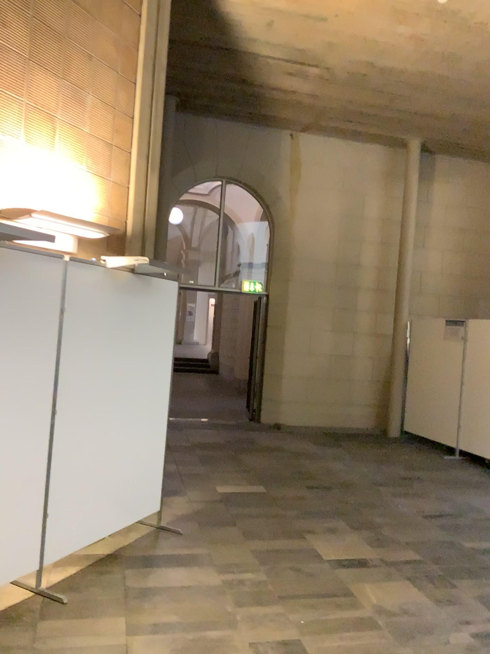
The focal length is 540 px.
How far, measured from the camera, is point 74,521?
11.1 ft

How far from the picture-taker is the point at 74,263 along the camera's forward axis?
3.24 m

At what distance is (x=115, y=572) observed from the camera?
3.40 metres

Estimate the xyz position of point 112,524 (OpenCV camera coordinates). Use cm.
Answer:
(-91, 140, 372)

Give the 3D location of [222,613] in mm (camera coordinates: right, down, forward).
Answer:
(-123, 1632, 3012)

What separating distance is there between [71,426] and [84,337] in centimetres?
55

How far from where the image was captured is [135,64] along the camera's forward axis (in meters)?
3.97

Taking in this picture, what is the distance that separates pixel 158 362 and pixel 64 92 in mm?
1914

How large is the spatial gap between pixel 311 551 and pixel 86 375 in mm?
2028

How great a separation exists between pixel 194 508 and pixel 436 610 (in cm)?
204

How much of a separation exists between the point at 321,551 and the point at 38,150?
3.28 m

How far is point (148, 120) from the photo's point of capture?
13.2ft

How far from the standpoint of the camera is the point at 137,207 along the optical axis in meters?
4.06

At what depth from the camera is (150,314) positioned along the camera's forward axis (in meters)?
3.91

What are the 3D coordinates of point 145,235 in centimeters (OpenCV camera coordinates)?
(-76, -65, 416)

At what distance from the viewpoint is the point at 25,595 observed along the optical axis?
9.98 feet

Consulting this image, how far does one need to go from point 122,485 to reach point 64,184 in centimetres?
208

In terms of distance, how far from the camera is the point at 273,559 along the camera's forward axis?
12.2 feet
